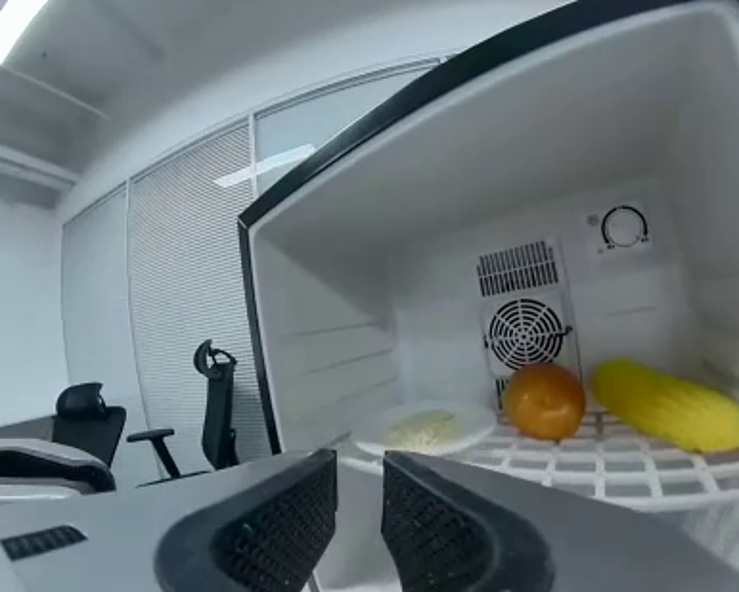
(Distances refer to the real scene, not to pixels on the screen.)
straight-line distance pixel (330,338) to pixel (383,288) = 0.12 m
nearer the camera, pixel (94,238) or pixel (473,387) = pixel (473,387)
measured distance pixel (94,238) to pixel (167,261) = 0.97 m
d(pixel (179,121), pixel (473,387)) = 2.31 m
